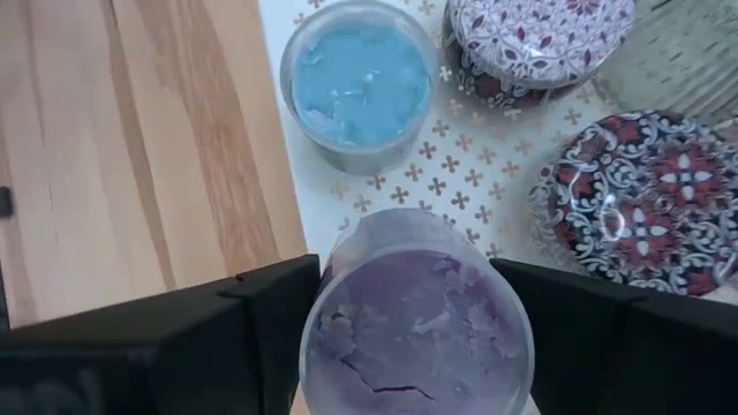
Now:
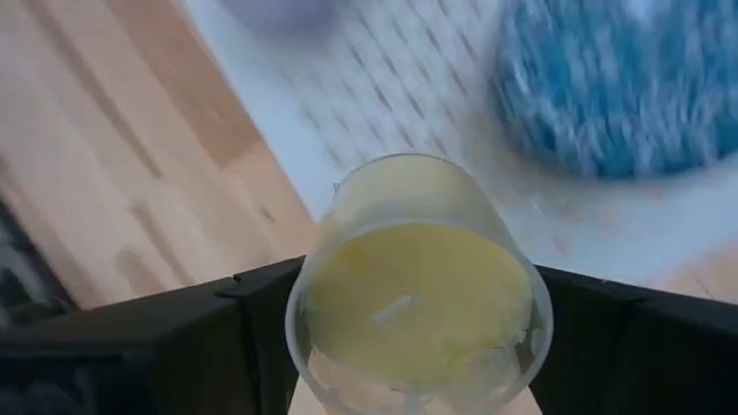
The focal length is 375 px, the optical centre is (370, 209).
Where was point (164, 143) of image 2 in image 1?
[192, 260]
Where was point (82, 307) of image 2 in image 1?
hidden
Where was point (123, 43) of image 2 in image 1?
[193, 157]
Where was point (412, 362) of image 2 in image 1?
out of view
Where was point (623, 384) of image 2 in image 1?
on the gripper
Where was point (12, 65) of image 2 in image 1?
[77, 134]
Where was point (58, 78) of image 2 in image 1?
[115, 162]
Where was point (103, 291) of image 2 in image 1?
hidden
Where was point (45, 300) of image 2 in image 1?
out of view
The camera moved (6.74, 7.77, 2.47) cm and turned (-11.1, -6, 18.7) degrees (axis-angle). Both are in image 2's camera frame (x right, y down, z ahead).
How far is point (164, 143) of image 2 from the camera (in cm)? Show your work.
Same point in image 1: (192, 260)
Lens distortion: small
With the camera's turn undone = (192, 260) rotated by (11.1, 6, -18.7) degrees = (253, 233)
Parallax in y = 233 - 143 = 90 px
Pixels from centre = 233 - 209 = 24 px
Depth = (focal length * move down - pixels from centre * move ahead) / parallax = (375 * 7.77 - 24 * 2.47) / 90 = (2913.75 - 59.28) / 90 = 2854.47 / 90 = 31.7 cm
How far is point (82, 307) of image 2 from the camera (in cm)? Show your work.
Same point in image 1: hidden, so can't triangulate
Depth by eye ~ 33.9 cm
